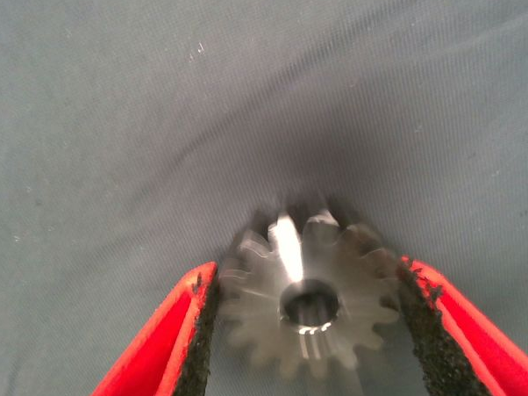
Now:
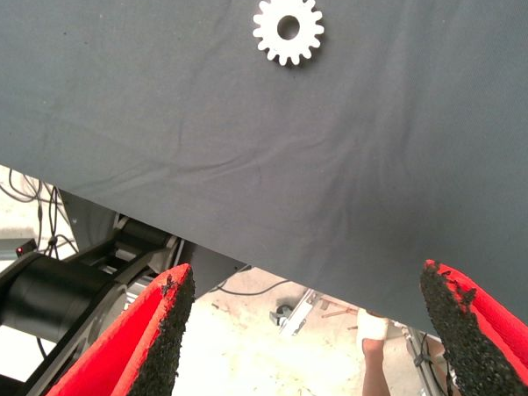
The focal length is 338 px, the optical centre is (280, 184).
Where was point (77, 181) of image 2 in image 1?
out of view
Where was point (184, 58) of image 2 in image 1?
[47, 237]
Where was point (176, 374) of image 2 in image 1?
on the gripper
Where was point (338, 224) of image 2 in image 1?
out of view
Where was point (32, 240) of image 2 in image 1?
out of view
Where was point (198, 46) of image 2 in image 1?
[86, 222]
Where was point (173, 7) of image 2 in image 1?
[39, 126]
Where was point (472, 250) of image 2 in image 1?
out of view
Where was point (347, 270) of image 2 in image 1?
out of view
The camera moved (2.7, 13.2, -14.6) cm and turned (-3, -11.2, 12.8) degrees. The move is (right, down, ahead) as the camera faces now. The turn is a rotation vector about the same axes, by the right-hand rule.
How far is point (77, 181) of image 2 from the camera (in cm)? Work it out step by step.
Match in image 1: out of view, so can't triangulate
Depth ≈ 32.0 cm
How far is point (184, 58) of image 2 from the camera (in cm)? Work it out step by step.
Match in image 1: (47, 237)
Lens distortion: small
Without the rotation = (47, 237) rotated by (3, 11.2, -12.8) degrees = (148, 253)
Disparity in y = 253 - 58 = 195 px
Pixels from centre = 253 - 184 = 69 px
Depth = (focal length × move down - pixels from centre × move ahead) / disparity = (338 × 13.2 - 69 × (-14.6)) / 195 = (4461.6 - (-1007.4)) / 195 = 5469 / 195 = 28.0 cm
